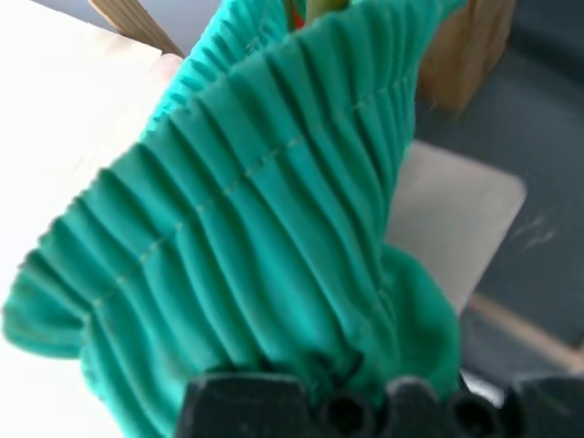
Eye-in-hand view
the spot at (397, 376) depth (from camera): 3.0 in.
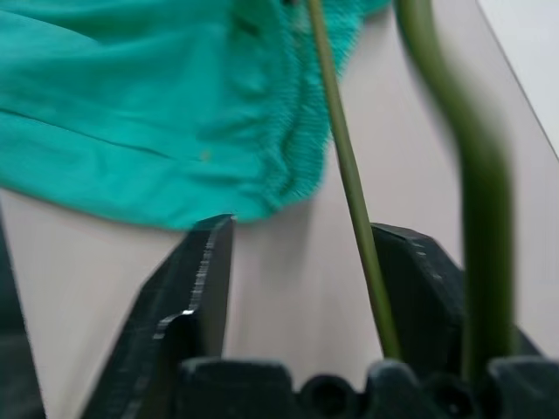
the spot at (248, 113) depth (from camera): 7.4 in.
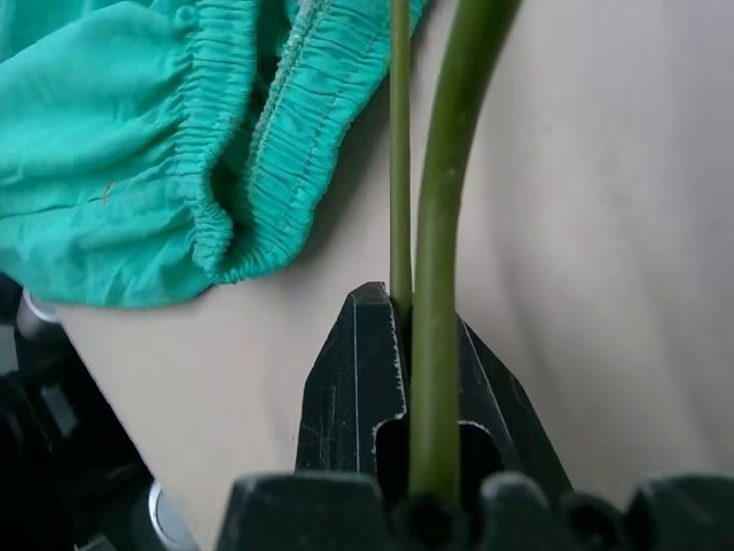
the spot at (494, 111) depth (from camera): 4.8 in.
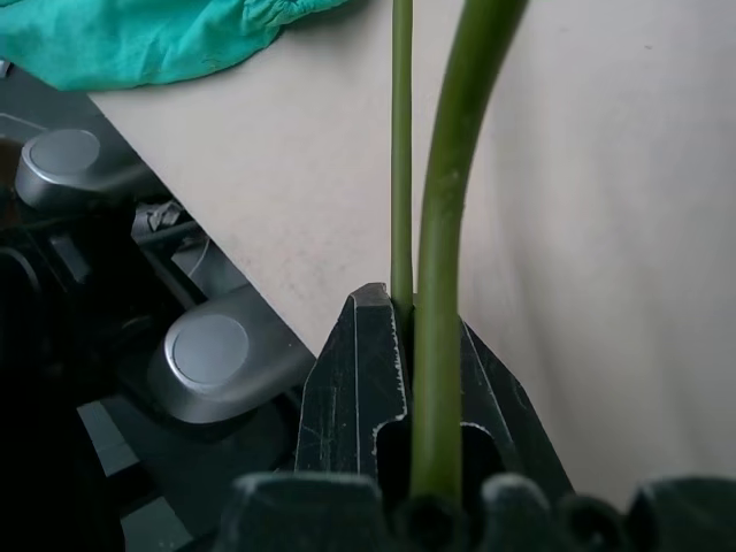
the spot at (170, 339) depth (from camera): 12.7 in.
